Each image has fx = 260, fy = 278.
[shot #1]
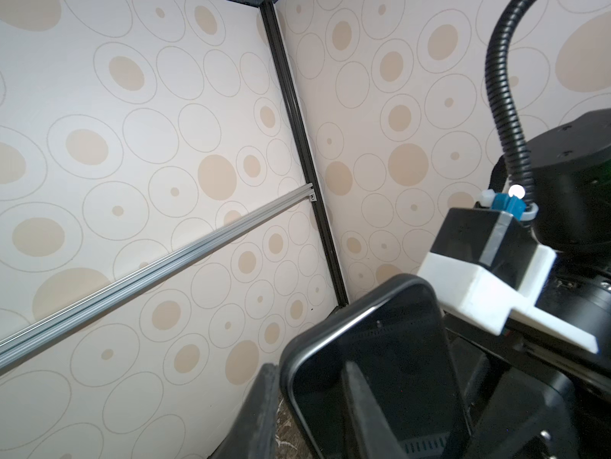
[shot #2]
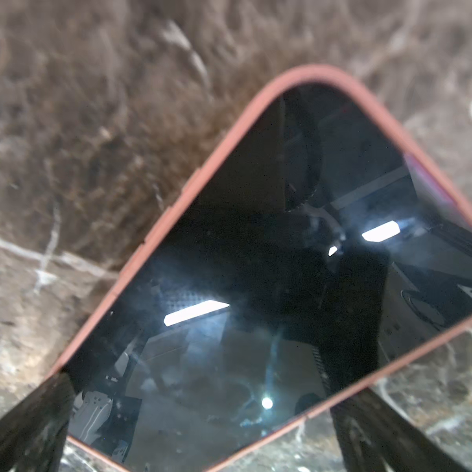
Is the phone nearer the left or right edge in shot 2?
right

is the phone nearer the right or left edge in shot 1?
right

